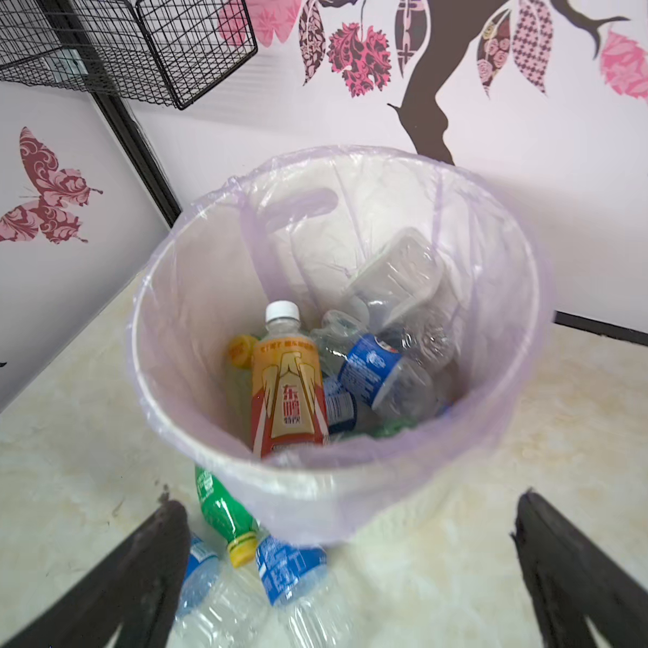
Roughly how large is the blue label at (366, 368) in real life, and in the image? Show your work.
Actual size ≈ 5.4 cm
Edge pixels: (352, 393), (382, 342)
Size in pixels = √((382 - 352)² + (393 - 342)²) = 59 px
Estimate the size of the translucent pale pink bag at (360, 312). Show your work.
Actual size ≈ 24.4 cm
Edge pixels: (165, 438), (513, 215)
Size in pixels = √((513 - 165)² + (438 - 215)²) = 413 px
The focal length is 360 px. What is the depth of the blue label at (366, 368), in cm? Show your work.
Distance = focal length × actual size / size in pixels = 360 × 5.4 / 59 = 32.9 cm
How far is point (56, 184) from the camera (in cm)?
62.1
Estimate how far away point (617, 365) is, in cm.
48.8
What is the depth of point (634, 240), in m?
0.467
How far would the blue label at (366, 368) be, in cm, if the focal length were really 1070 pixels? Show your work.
Distance = focal length × actual size / size in pixels = 1070 × 5.4 / 59 = 97.9 cm
